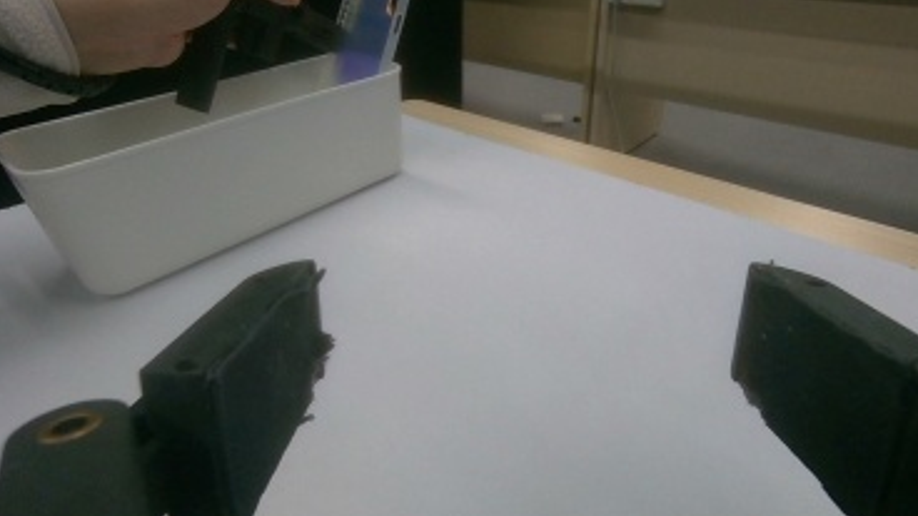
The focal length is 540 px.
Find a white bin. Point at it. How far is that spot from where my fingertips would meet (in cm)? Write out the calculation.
Where the fingertips would meet: pixel (520, 285), depth ≈ 11.2 cm
White bin: pixel (200, 168), depth ≈ 35.1 cm
Forward = object depth - fingertip depth = 35.1 - 11.2 = 23.9 cm
Right of the fingertips ≈ -18.9 cm
Down from the fingertips ≈ -6.2 cm
Straight-line distance = √(forward² + right² + down²) = √(23.9² + (-18.9)² + (-6.2)²) = 31.1 cm
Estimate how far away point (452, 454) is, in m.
0.25
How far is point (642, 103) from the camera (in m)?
2.08
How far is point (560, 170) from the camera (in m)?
0.49
